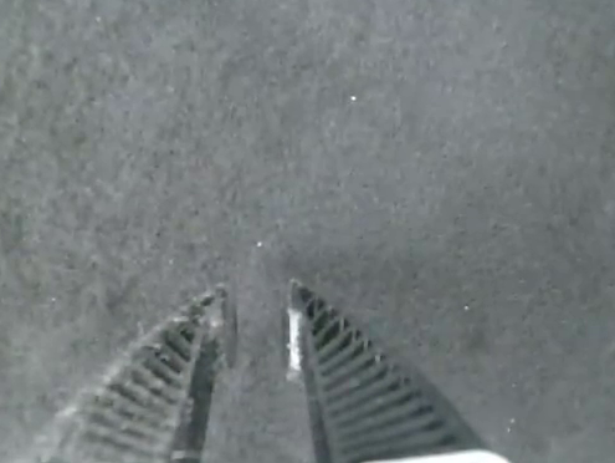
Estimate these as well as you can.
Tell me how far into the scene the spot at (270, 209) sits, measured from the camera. About 0.139 metres
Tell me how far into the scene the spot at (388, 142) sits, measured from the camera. About 0.139 metres
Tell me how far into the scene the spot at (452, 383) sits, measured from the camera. About 0.153 metres
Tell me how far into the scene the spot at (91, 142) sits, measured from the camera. About 0.132 metres
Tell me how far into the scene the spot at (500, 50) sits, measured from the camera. About 0.138 metres
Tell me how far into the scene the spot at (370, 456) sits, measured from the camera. About 0.083 metres
